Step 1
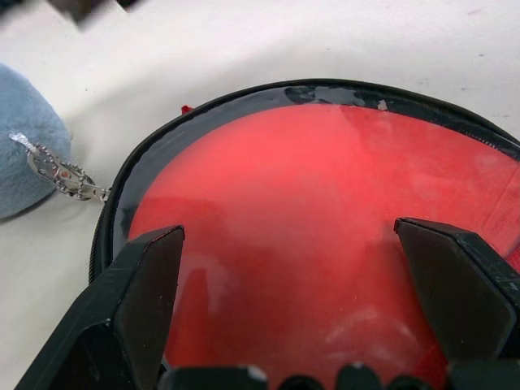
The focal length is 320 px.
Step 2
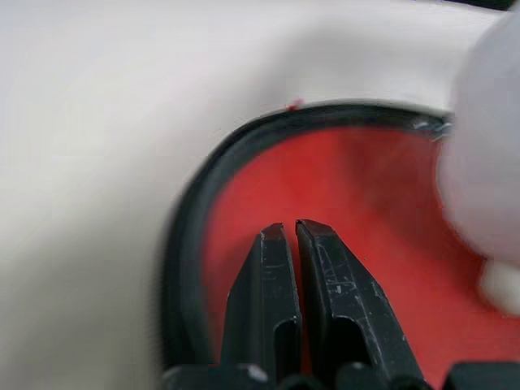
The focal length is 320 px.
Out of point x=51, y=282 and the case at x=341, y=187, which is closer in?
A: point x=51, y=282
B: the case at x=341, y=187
A: point x=51, y=282
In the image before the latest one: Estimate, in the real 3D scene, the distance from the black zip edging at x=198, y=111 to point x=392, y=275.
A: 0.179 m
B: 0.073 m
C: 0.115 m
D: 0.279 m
C: 0.115 m
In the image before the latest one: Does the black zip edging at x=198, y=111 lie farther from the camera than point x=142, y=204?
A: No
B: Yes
B: Yes
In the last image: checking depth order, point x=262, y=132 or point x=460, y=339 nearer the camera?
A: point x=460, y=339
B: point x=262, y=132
A: point x=460, y=339
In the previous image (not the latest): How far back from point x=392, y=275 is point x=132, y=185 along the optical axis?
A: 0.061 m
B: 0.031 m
B: 0.031 m
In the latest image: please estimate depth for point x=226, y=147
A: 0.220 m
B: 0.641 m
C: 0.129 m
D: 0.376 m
C: 0.129 m
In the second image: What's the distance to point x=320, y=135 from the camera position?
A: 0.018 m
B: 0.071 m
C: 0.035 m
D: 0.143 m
D: 0.143 m
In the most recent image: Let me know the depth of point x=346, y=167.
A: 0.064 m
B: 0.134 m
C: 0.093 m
B: 0.134 m
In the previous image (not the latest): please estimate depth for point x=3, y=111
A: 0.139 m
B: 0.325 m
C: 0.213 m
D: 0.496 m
A: 0.139 m
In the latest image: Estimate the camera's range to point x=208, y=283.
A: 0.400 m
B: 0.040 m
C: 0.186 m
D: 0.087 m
D: 0.087 m
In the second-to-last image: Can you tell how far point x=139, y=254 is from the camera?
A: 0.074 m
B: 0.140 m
A: 0.074 m
